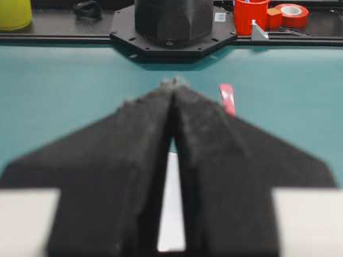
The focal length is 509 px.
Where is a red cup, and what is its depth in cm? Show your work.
Location: (251, 11)
Opposite edges: (233, 12), (266, 12)
Apparent size = 266 - 233 = 33 px
Physical size ≈ 5.4 cm
Distance from the camera = focal length × physical size / apparent size = 509 × 5.4 / 33 = 83.3 cm
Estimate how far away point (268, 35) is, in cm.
83.9
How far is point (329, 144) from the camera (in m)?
0.602
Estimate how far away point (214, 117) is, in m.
0.087
